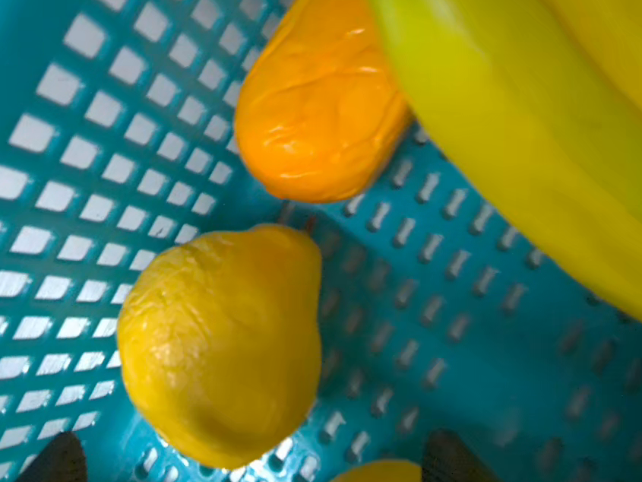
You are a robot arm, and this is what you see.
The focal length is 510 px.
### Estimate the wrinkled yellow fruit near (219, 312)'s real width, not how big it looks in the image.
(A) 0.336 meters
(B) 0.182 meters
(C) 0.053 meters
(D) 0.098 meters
C

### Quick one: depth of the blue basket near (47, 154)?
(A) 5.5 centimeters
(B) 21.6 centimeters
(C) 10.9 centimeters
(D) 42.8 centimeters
C

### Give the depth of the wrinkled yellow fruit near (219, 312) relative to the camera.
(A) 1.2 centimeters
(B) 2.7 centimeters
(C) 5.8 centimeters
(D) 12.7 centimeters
D

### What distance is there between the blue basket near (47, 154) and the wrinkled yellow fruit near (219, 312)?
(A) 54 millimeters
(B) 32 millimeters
A

